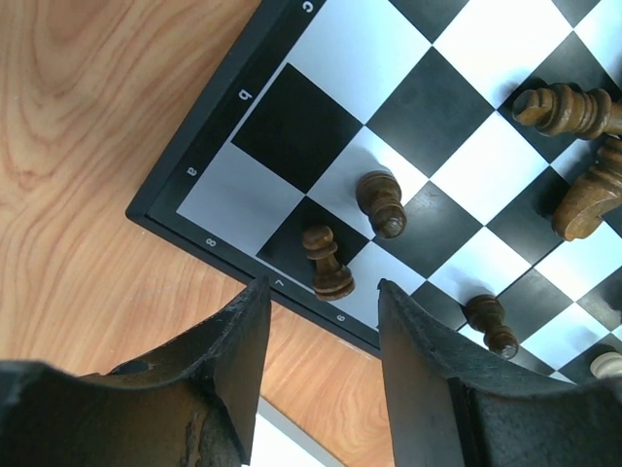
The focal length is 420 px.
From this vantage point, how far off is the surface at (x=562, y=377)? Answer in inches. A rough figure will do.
8 in
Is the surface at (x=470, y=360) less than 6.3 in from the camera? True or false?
true
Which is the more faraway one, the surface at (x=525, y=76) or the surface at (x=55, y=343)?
the surface at (x=55, y=343)
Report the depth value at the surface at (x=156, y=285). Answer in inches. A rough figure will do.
7 in
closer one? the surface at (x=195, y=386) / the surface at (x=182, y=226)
the surface at (x=195, y=386)
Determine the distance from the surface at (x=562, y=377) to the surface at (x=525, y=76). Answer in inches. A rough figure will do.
6 in
